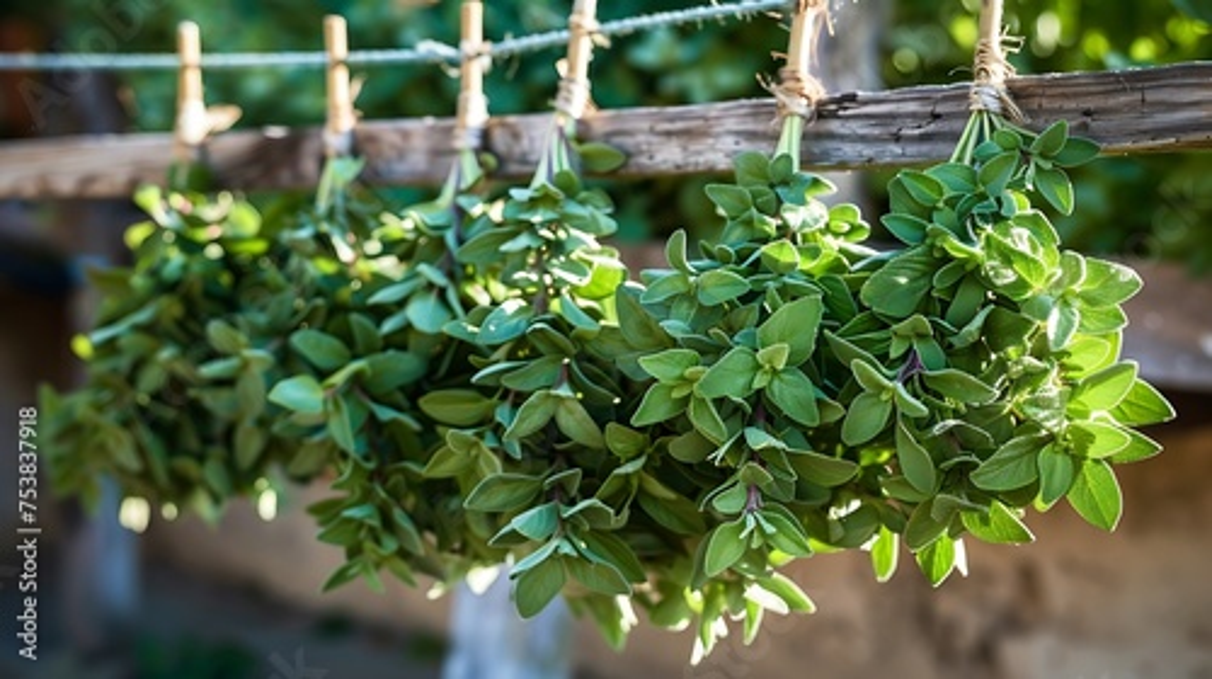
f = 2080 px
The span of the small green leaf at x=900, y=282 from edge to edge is 2.0 cm.
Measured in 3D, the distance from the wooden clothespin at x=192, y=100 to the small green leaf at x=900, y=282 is 46.4 cm.
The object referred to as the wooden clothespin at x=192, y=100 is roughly 7.3 cm long.
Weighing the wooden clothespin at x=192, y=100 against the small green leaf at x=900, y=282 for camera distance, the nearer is the small green leaf.
